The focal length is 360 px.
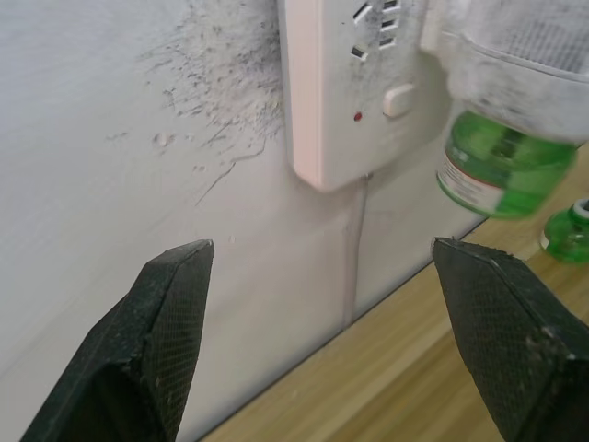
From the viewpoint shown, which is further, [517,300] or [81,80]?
[81,80]

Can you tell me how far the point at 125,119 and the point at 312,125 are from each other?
0.07 meters

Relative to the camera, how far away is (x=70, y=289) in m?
0.15

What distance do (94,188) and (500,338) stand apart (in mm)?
133

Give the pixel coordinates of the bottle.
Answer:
[502,170]

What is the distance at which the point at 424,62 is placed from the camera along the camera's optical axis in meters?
0.15

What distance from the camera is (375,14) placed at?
123 mm

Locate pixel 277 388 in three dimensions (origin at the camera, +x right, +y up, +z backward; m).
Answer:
(-0.012, -0.136, -0.291)

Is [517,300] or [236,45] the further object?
[236,45]

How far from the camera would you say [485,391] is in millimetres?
76

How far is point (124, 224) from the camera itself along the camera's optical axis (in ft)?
0.48

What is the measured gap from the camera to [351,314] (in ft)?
1.05

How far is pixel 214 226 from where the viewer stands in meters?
0.17

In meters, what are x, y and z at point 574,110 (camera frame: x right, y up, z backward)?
(0.073, 0.028, -0.092)

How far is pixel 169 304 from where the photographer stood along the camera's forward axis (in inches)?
2.78

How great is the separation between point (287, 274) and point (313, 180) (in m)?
0.09

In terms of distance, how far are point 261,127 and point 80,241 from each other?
0.09 m

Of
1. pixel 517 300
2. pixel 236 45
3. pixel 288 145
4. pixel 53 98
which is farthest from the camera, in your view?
pixel 288 145
